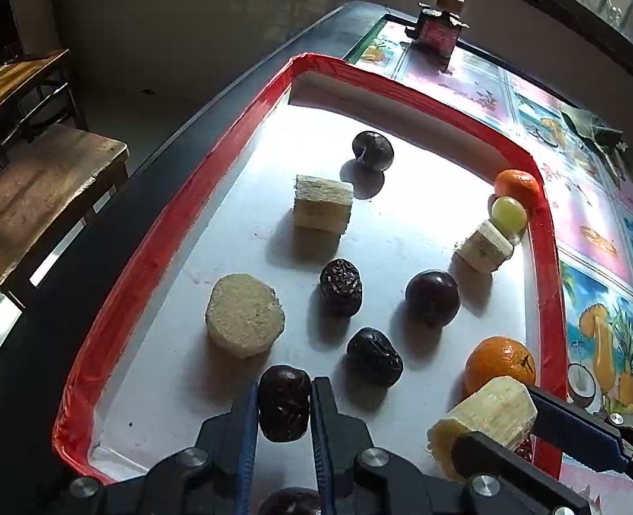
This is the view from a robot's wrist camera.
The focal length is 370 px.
Question: So which is further, the spot at <5, 369> or the spot at <553, 212>?
[A] the spot at <5, 369> [B] the spot at <553, 212>
Answer: B

Question: camera to the spot at <351, 225> distance pls
[A] 14 centimeters [B] 20 centimeters [C] 28 centimeters
Answer: B

Question: Is it the spot at <315, 50> or the spot at <12, 417> that's farther from the camera?
[A] the spot at <12, 417> [B] the spot at <315, 50>
Answer: B

Question: Distance of the spot at <345, 319> from the lens?
[A] 35 centimeters [B] 17 centimeters
Answer: B

